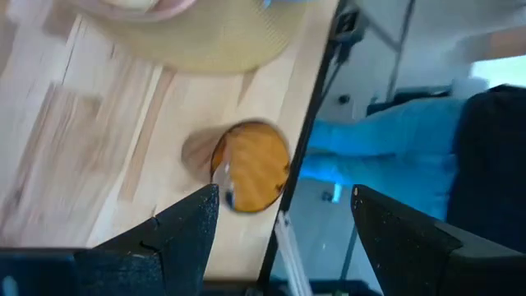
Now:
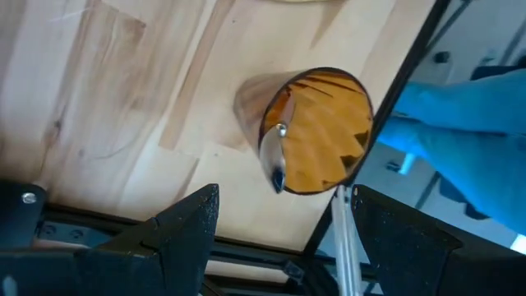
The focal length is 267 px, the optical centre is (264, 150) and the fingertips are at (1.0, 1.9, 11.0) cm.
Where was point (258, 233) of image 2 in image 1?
[219, 269]
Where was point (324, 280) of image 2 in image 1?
out of view
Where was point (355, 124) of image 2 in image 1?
[279, 159]
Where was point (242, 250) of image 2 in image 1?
[205, 286]
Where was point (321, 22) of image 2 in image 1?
[242, 87]
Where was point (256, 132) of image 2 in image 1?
[208, 172]
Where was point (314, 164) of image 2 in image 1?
[253, 193]
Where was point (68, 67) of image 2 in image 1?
[30, 141]
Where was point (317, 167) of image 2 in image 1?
[257, 194]
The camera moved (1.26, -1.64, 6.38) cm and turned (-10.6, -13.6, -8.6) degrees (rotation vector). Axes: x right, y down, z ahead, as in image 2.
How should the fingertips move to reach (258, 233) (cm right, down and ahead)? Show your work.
Same point in image 1: (219, 269)
Lens distortion: small
Without the rotation = (219, 269) rotated by (10.6, 13.6, 8.6) degrees = (271, 209)
Parallax in y = 209 - 233 = -24 px
Pixels from centre = 209 - 150 = 59 px
Depth = (focal length * move down - pixels from centre * move ahead) / parallax = (267 * (-1.64) - 59 * 6.38) / (-24) = (-437.88 - 376.42) / (-24) = -814.3 / (-24) = 33.9 cm
Right of the camera = (x - centre x) * depth / focal length = (258 - 264) * 33.9 / 267 = -0.8 cm
Down from the camera = (y - centre y) * depth / focal length = (233 - 150) * 33.9 / 267 = 10.5 cm
From the fingertips = (right, down, depth) - fingertips = (-0.8, 10.5, 33.9) - (1.0, 1.9, 11.0) = (-1.8, 8.6, 22.9) cm
Between the fingers? no
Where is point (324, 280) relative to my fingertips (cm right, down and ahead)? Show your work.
Same point in image 1: out of view, so can't triangulate
Depth: about 32.3 cm
Right of the camera: about 7.3 cm
Down from the camera: about 15.9 cm
From the fingertips = (right, down, depth) - fingertips = (7.3, 15.9, 32.3) - (1.0, 1.9, 11.0) = (6.3, 14.0, 21.3) cm
Between the fingers? no
